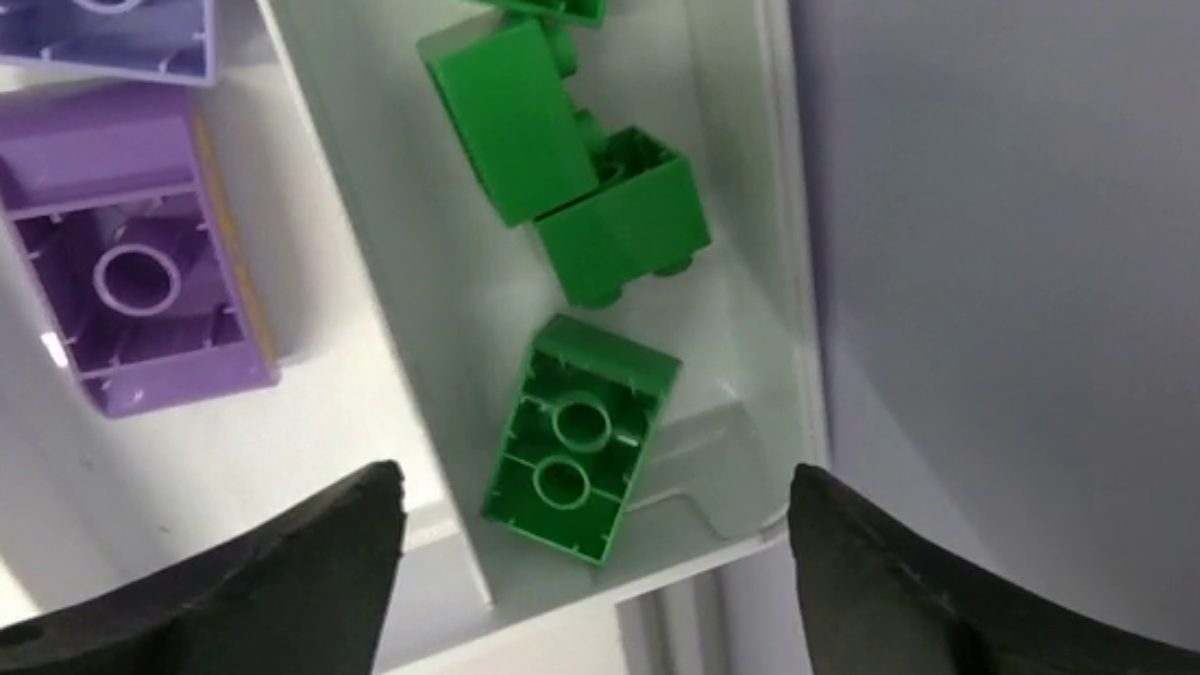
* **the purple brick at x=109, y=194 breadth:** 3 centimetres.
* **the purple brick at x=109, y=194 / the small dark green lego at x=593, y=390 distance:** 10 centimetres.
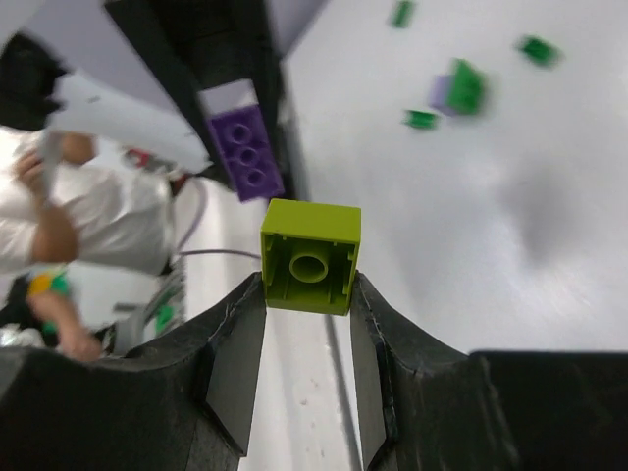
* **the purple brick at x=238, y=130 / the green curved brick at x=310, y=239 distance:** 14 centimetres.
